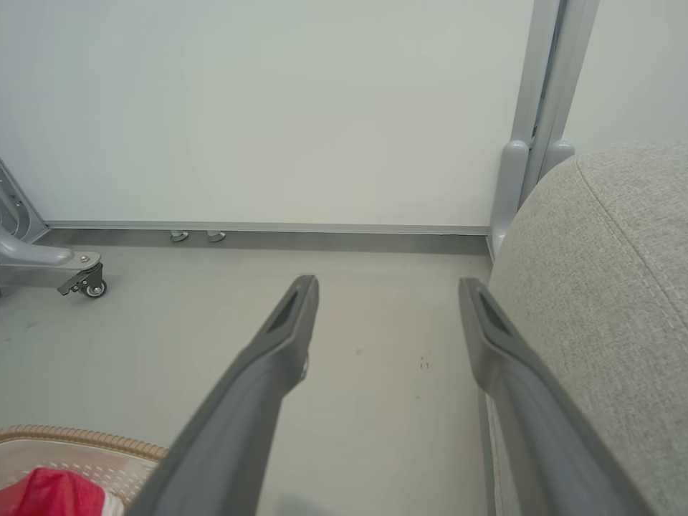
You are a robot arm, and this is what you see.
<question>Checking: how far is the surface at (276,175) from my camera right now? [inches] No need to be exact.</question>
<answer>Roughly 24 inches from the viewpoint.</answer>
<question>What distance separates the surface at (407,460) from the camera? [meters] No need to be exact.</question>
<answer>0.39 meters from the camera.</answer>
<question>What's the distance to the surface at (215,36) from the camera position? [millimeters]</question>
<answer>It's roughly 485 millimeters from the lens.</answer>
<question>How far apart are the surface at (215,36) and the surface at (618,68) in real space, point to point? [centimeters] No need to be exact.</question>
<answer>It comes to 54 centimeters.</answer>
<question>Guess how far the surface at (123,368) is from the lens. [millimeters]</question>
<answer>Somewhere near 541 millimeters.</answer>
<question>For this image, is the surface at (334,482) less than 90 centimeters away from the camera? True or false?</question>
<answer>true</answer>
